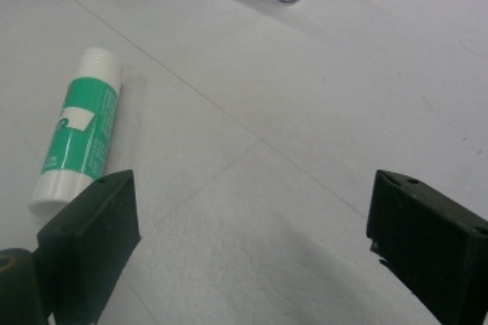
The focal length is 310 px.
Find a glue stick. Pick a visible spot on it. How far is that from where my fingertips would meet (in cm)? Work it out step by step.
Where the fingertips would meet: pixel (249, 188), depth ≈ 11.2 cm
Glue stick: pixel (74, 160), depth ≈ 13.1 cm
Forward = object depth − fingertip depth = 13.1 − 11.2 = 1.9 cm
Right of the fingertips ≈ -7.3 cm
Down from the fingertips ≈ -1.1 cm
Distance = √(forward² + right² + down²) = √(1.9² + (-7.3)² + (-1.1)²) = 7.6 cm
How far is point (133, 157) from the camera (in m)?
0.162
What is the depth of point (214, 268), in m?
0.130
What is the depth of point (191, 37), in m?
0.217
